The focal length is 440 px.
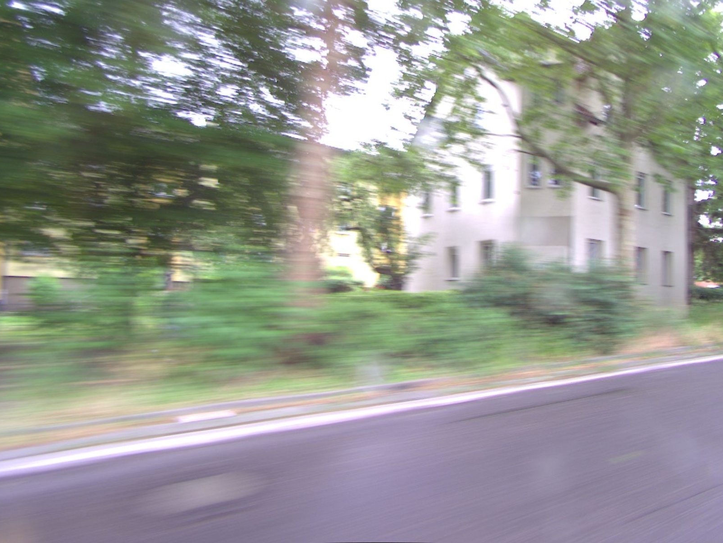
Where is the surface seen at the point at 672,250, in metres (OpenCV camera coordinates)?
(14.71, -0.94, 20.39)

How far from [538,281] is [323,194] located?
4.13m

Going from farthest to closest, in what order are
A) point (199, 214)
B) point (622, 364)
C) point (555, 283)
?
point (199, 214) → point (555, 283) → point (622, 364)

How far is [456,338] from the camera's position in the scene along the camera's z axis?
21.2 feet

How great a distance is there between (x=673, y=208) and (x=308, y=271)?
2141 centimetres

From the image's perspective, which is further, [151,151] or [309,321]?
[151,151]

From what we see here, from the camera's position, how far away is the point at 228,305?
542 centimetres

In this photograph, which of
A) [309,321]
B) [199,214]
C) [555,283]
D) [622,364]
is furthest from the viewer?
[199,214]

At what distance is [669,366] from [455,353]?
402 cm

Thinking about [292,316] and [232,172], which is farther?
[232,172]

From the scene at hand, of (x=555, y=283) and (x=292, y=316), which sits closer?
(x=292, y=316)

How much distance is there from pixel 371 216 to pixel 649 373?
1401 cm

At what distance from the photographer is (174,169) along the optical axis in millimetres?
11857

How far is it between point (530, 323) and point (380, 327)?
3.46 meters

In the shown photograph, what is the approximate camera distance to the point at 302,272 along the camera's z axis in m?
6.17

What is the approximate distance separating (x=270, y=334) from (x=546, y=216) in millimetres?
13826

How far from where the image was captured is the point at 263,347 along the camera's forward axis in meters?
6.15

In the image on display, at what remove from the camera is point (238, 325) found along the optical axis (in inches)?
194

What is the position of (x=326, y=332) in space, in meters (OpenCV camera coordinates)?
(-0.45, 0.76, 5.78)

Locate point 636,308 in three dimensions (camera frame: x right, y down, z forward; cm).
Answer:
(587, 77, 925)

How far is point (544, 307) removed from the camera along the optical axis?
7.70 metres

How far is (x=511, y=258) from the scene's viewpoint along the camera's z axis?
8330mm

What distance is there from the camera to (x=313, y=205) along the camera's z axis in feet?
20.5
